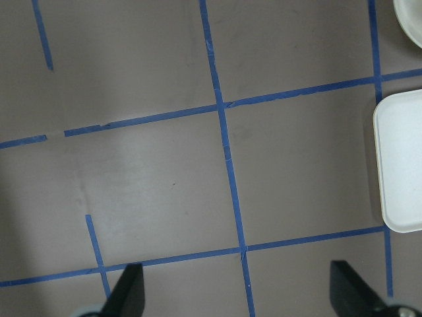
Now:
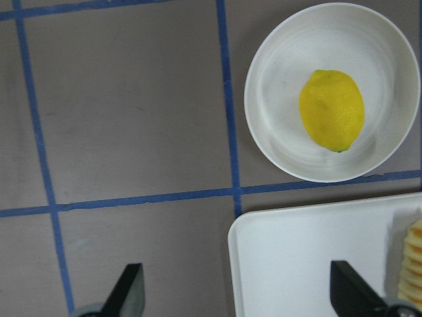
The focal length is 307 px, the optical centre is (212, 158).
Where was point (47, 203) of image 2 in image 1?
[215, 102]
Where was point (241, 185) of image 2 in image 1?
[381, 73]
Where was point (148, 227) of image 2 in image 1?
[300, 117]
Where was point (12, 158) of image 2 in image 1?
[186, 64]
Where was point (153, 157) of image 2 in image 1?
[306, 54]
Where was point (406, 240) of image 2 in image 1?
out of view
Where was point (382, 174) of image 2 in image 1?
out of view
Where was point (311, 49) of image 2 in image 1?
out of view
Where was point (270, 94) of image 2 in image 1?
out of view
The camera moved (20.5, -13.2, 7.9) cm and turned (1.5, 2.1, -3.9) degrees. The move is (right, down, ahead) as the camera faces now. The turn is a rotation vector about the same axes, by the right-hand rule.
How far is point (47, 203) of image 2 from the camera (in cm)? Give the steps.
In image 1: (215, 102)
Lens distortion: small
With the camera's turn undone = (215, 102) rotated by (-1.5, -2.1, 3.9) degrees = (207, 110)
Shift in x = 207 − 47 = 160 px
Pixels from centre = 207 − 212 = -5 px
Depth = (focal length × move right − pixels from centre × move ahead) ÷ shift = (307 × 20.5 − (-5) × 7.9) ÷ 160 = (6293.5 − (-39.5)) ÷ 160 = 6333 ÷ 160 = 39.6 cm
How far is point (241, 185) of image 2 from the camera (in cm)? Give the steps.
In image 1: (381, 73)
Lens distortion: small
With the camera's turn undone = (381, 73) rotated by (-1.5, -2.1, 3.9) degrees = (371, 94)
Shift in x = 371 − 241 = 130 px
Pixels from centre = 371 − 212 = 159 px
Depth = (focal length × move right − pixels from centre × move ahead) ÷ shift = (307 × 20.5 − 159 × 7.9) ÷ 130 = (6293.5 − 1256.1) ÷ 130 = 5037.4 ÷ 130 = 38.7 cm
